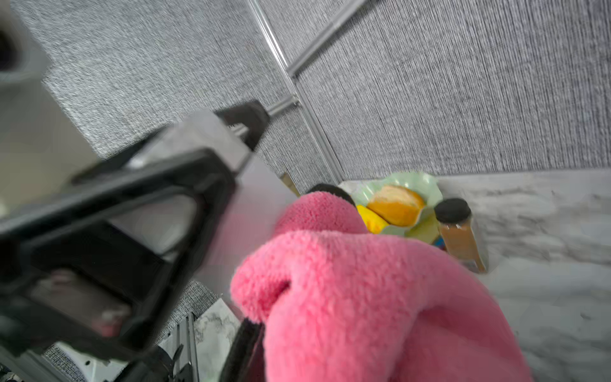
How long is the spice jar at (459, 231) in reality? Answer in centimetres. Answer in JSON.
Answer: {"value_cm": 11.6}
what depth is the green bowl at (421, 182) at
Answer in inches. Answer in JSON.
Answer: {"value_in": 19.9}
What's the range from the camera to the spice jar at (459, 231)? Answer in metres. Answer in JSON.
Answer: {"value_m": 0.305}
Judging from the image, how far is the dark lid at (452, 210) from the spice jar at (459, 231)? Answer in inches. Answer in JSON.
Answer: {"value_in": 1.2}
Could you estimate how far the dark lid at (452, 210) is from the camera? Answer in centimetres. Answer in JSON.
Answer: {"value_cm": 30.4}
